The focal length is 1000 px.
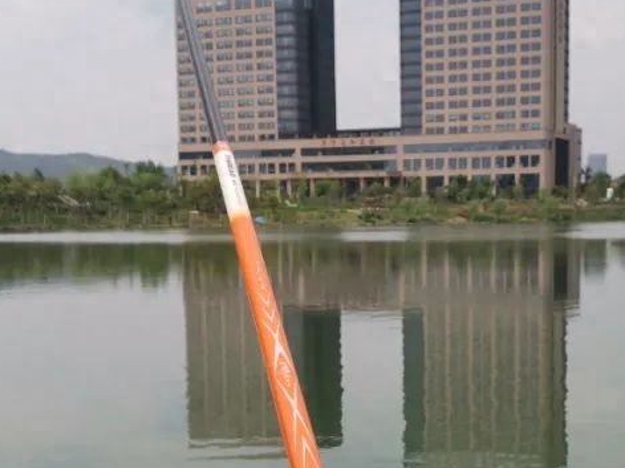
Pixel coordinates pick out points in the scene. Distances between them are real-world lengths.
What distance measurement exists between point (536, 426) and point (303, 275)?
24508 mm

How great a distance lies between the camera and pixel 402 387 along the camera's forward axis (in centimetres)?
1525

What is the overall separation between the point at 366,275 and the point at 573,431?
24.0 meters

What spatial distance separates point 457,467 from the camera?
10.7 m

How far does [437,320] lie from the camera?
22737mm

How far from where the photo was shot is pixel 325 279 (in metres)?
34.6

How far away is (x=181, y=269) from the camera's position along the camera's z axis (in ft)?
131

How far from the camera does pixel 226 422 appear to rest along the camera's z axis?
43.8ft

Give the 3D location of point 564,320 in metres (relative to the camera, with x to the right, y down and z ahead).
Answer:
(5.73, 1.95, 22.13)

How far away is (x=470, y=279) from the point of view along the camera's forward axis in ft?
108

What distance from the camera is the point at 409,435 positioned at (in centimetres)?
1219

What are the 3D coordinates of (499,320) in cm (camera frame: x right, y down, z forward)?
(426, 196, 2230)

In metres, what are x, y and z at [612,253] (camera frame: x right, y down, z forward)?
(14.31, 0.92, 46.51)

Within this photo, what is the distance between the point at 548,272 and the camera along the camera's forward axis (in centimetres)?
3535

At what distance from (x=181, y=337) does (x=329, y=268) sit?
61.2 feet

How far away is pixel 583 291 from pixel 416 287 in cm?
523

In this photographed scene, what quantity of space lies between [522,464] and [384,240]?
5301 centimetres

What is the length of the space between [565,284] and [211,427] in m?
20.0
